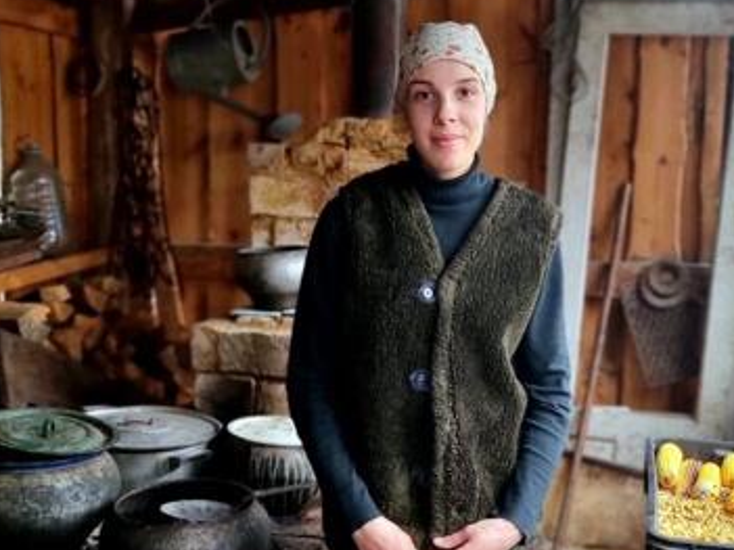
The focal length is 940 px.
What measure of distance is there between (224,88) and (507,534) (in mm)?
3252

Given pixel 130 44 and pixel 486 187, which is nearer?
pixel 486 187

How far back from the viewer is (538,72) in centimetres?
428

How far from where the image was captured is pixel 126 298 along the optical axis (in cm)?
476

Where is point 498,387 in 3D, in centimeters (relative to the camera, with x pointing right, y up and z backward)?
(24, -21, -172)

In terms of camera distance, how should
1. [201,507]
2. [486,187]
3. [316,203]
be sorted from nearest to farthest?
[486,187] < [201,507] < [316,203]

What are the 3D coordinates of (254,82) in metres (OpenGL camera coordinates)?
(-0.56, 0.95, -4.70)

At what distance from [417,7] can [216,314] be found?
6.02ft

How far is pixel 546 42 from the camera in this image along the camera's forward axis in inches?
164

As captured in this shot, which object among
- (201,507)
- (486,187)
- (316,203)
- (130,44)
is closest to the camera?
(486,187)

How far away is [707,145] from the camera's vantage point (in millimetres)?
4108

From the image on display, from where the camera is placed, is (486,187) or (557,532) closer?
(486,187)

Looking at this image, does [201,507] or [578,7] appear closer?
[201,507]

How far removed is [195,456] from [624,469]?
2.36 m

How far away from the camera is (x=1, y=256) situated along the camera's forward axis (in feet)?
12.1

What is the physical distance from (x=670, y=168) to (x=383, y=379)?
2.88 m

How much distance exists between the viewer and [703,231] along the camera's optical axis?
13.6 feet

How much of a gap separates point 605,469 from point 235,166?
7.69 ft

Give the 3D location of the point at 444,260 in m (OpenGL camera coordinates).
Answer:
(0.14, 0.03, -1.71)

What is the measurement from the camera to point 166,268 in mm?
4819

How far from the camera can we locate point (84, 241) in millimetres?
4768

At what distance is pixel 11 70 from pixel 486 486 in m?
3.31

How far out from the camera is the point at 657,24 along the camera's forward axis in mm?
4022
